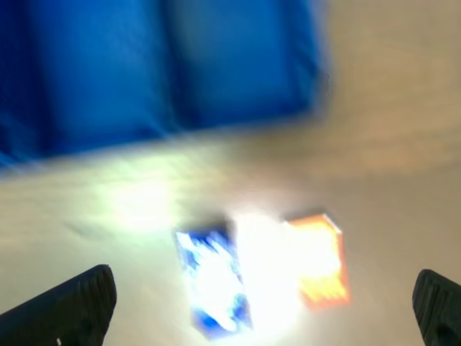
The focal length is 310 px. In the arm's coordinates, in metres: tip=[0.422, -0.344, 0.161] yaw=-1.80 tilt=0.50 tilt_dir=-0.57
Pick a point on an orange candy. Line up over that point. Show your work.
Orange candy: at (321, 259)
Where the gripper would land: (234, 217)
Gap right in the picture ≈ 0.075 m
Gap up in the picture ≈ -0.036 m
Picture right, in the arm's axes = (cos(yaw), sin(yaw)) = (cos(-1.80), sin(-1.80)) = (-0.227, -0.974)
Picture up, in the arm's axes = (-sin(yaw), cos(yaw)) = (0.974, -0.227)
Move = gap right × picture right + gap up × picture up = 0.075 × (-0.227, -0.974) + (-0.036) × (0.974, -0.227) = (-0.052, -0.065) m
Target = tip + move = (0.422, -0.344) + (-0.052, -0.065) = (0.370, -0.409) m
Distance to move = √((-0.052)² + (-0.065)²) = 0.083 m
Lined up before the move (within 0.02 m)? 0.083 ≥ 0.02, so no
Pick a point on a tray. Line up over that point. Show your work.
Tray: at (150, 67)
Where the gripper would land: (234, 217)
Gap right in the picture ≈ -0.069 m
Gap up in the picture ≈ 0.119 m
Picture right, in the arm's axes = (cos(yaw), sin(yaw)) = (cos(-1.80), sin(-1.80)) = (-0.227, -0.974)
Picture up, in the arm's axes = (-sin(yaw), cos(yaw)) = (0.974, -0.227)
Move = gap right × picture right + gap up × picture up = -0.069 × (-0.227, -0.974) + 0.119 × (0.974, -0.227) = (0.132, 0.040) m
Target = tip + move = (0.422, -0.344) + (0.132, 0.040) = (0.554, -0.304) m
Distance to move = √(0.132² + 0.040²) = 0.138 m
Lined up before the move (within 0.02 m)? 0.138 ≥ 0.02, so no
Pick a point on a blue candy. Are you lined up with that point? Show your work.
Blue candy: at (211, 280)
Where the gripper would land: (234, 217)
Gap right in the picture ≈ -0.017 m
Gap up in the picture ≈ -0.047 m
Picture right, in the arm's axes = (cos(yaw), sin(yaw)) = (cos(-1.80), sin(-1.80)) = (-0.227, -0.974)
Picture up, in the arm's axes = (-sin(yaw), cos(yaw)) = (0.974, -0.227)
Move = gap right × picture right + gap up × picture up = -0.017 × (-0.227, -0.974) + (-0.047) × (0.974, -0.227) = (-0.042, 0.027) m
Target = tip + move = (0.422, -0.344) + (-0.042, 0.027) = (0.380, -0.317) m
Distance to move = √((-0.042)² + 0.027²) = 0.050 m
Lined up (within 0.02 m)? 0.050 ≥ 0.02, so no
